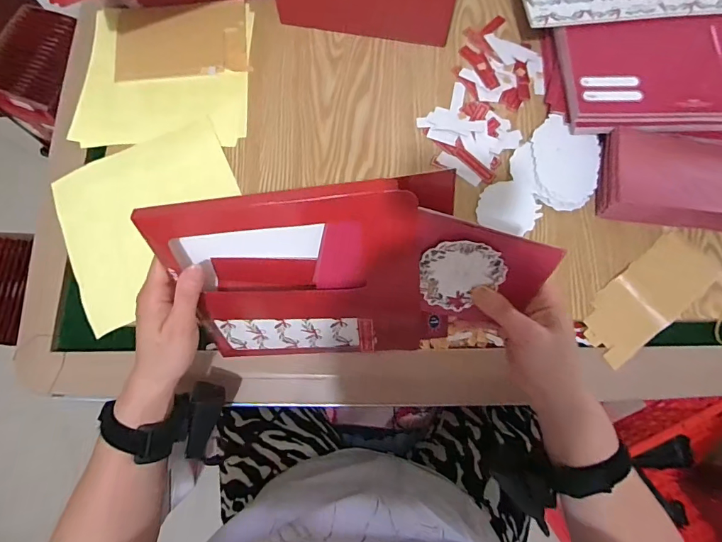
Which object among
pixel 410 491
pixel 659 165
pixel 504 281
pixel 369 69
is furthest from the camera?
pixel 369 69

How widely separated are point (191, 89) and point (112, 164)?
0.134 meters

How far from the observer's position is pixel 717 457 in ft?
2.118

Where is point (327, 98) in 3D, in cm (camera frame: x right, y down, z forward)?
(-4.3, -21.8, 53.5)

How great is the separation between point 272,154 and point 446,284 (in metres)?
0.291

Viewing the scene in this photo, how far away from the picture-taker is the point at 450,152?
1.666 ft

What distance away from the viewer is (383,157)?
0.513 m

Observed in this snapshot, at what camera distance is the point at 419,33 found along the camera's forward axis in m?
0.541

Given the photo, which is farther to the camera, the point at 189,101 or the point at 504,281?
the point at 189,101

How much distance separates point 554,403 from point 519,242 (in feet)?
0.426

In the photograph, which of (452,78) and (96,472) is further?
(452,78)

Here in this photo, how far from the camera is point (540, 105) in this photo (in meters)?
0.527

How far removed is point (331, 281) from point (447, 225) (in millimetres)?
100

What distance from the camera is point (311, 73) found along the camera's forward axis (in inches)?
21.45

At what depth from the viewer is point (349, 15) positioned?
1.781 ft

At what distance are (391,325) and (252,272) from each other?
0.416ft

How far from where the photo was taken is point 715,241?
0.466 m

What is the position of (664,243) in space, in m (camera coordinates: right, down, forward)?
(0.339, -0.030, 0.471)

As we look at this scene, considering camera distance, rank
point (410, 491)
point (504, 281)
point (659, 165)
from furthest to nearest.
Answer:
point (410, 491), point (659, 165), point (504, 281)

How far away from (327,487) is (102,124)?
1.682 ft

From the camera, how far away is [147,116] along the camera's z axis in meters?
0.522

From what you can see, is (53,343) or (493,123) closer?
(53,343)

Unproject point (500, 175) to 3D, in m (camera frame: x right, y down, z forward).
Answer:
(0.162, -0.111, 0.493)
